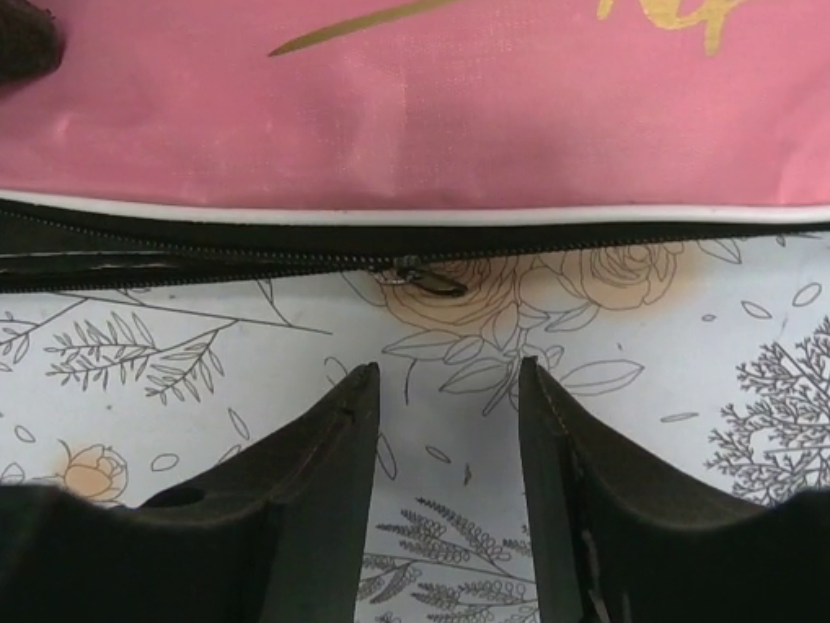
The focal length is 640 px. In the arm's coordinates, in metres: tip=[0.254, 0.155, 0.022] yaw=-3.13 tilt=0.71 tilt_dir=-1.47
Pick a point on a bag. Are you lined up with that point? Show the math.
Bag: pixel (455, 79)
Where the gripper would land, going straight down: (452, 366)
Gap right in the picture ≈ 0.003 m
Gap up in the picture ≈ 0.065 m
Picture right, in the arm's axes = (cos(yaw), sin(yaw)) = (cos(-3.13), sin(-3.13)) = (-1.000, -0.012)
Picture up, in the arm's axes = (-sin(yaw), cos(yaw)) = (0.012, -1.000)
Move = gap right · picture right + gap up · picture up = 0.003 · (-1.000, -0.012) + 0.065 · (0.012, -1.000) = (-0.002, -0.065) m
Target = tip + move = (0.254, 0.155) + (-0.002, -0.065) = (0.252, 0.090) m
Length of the move = √((-0.002)² + (-0.065)²) = 0.065 m
Lined up (within 0.02 m)? 0.065 ≥ 0.02, so no
